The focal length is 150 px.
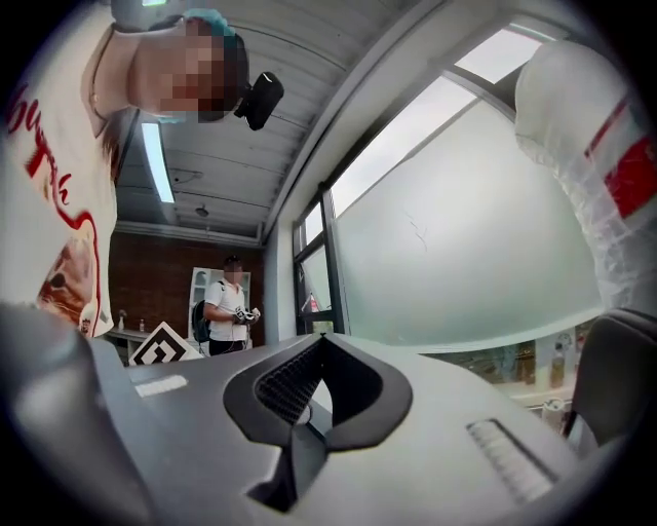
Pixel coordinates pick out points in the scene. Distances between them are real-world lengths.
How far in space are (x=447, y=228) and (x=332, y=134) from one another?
1250mm

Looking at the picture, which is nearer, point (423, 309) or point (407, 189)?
point (423, 309)

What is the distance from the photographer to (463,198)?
59.9cm

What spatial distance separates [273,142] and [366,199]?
1.261 meters

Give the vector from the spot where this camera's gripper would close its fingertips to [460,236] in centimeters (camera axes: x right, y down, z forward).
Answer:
(65.6, -15.9, 51.2)

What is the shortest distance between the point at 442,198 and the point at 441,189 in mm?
56

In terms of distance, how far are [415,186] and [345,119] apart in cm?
87.1

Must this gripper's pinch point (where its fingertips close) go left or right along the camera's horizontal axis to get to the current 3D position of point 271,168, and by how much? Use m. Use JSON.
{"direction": "left", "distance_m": 0.719}

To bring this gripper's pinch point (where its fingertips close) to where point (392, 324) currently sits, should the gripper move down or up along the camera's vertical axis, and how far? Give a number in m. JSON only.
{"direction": "down", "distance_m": 0.366}

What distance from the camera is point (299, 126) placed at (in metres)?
1.328

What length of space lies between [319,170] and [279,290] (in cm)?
156.0

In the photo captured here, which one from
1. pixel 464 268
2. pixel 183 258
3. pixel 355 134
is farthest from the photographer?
pixel 183 258

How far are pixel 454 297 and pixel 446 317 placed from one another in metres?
0.113

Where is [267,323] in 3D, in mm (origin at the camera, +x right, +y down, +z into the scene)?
(-964, 1037, 2294)

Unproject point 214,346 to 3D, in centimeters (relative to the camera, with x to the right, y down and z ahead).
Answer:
(-95.0, 74.0, 102.4)

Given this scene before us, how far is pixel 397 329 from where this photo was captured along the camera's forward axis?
86.6cm

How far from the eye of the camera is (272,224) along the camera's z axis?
264.4cm

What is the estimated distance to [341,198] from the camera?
5.064ft

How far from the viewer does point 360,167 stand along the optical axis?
131.0 centimetres

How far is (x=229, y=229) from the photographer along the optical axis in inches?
110.72

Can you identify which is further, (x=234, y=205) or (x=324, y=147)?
(x=234, y=205)

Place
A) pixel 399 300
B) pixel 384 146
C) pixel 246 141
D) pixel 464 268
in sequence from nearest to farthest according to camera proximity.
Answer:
pixel 464 268
pixel 399 300
pixel 384 146
pixel 246 141

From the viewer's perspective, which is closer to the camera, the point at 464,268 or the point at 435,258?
the point at 464,268

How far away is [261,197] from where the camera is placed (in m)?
2.237

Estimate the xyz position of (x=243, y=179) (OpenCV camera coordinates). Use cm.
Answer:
(-114.9, -108.9, 184.6)

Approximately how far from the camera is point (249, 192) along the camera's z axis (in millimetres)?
2094

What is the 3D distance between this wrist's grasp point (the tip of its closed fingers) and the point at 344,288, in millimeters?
1276
